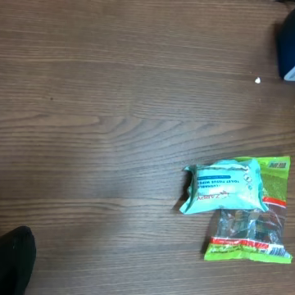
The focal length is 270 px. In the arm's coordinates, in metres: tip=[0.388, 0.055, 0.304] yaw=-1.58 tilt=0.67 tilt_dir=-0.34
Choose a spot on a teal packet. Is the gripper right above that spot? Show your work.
Teal packet: at (223, 188)
Going straight down, the gripper lands at: (117, 205)
Offset right in the image ≈ 0.147 m
Offset up in the image ≈ 0.026 m
Image right, in the arm's axes = (cos(yaw), sin(yaw)) = (cos(-1.58), sin(-1.58)) = (-0.009, -1.000)
Image up, in the arm's axes = (-sin(yaw), cos(yaw)) = (1.000, -0.009)
Move = offset right × image right + offset up × image up = 0.147 × (-0.009, -1.000) + 0.026 × (1.000, -0.009) = (0.025, -0.147) m
Target = tip + move = (0.388, 0.055) + (0.025, -0.147) = (0.413, -0.092) m
Length of the move = √(0.025² + (-0.147)²) = 0.149 m
Lined up (within 0.02 m)? 0.149 ≥ 0.02, so no
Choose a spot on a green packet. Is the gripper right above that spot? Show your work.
Green packet: at (256, 234)
Going straight down, the gripper lands at: (117, 205)
Offset right in the image ≈ 0.209 m
Offset up in the image ≈ -0.042 m
Image right, in the arm's axes = (cos(yaw), sin(yaw)) = (cos(-1.58), sin(-1.58)) = (-0.009, -1.000)
Image up, in the arm's axes = (-sin(yaw), cos(yaw)) = (1.000, -0.009)
Move = offset right × image right + offset up × image up = 0.209 × (-0.009, -1.000) + (-0.042) × (1.000, -0.009) = (-0.044, -0.209) m
Target = tip + move = (0.388, 0.055) + (-0.044, -0.209) = (0.344, -0.154) m
Length of the move = √((-0.044)² + (-0.209)²) = 0.214 m
Lined up (within 0.02 m)? 0.214 ≥ 0.02, so no
